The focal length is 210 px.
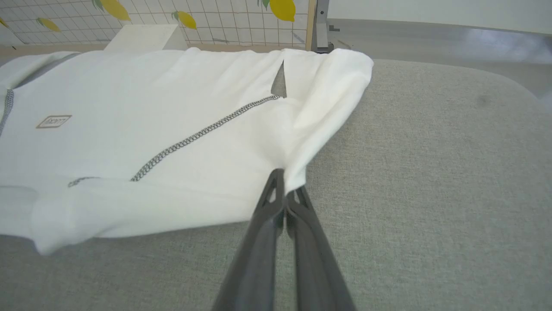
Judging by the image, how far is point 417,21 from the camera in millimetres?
777

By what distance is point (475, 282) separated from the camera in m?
0.146

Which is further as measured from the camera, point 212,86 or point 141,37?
point 141,37

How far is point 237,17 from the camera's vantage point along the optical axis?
0.691 metres

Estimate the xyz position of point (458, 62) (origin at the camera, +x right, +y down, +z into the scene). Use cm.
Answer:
(70.3, -35.2, 77.6)

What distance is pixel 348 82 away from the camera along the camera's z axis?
0.188 metres

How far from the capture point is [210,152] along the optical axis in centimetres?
19.5

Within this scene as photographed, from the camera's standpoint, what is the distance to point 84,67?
288 mm

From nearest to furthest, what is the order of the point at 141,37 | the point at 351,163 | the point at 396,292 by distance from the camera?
1. the point at 396,292
2. the point at 351,163
3. the point at 141,37

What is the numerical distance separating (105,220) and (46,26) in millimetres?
1173

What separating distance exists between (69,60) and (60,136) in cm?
16.1

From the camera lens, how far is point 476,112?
22.9 centimetres

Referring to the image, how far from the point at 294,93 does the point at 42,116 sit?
300 millimetres

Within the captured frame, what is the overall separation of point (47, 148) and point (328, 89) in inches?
11.48

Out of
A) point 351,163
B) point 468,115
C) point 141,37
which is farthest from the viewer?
point 141,37

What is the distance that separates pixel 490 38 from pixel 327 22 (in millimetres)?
702

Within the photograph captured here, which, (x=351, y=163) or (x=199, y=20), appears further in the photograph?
(x=199, y=20)

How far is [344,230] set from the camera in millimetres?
166

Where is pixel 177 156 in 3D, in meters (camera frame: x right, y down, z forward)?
(-0.091, 0.001, 0.197)

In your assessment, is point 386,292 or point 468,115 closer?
point 386,292

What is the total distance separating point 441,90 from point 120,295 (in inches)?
14.44

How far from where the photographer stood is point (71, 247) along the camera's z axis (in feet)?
0.519

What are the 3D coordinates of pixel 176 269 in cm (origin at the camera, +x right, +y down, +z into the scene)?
(-6.9, 8.0, 14.6)
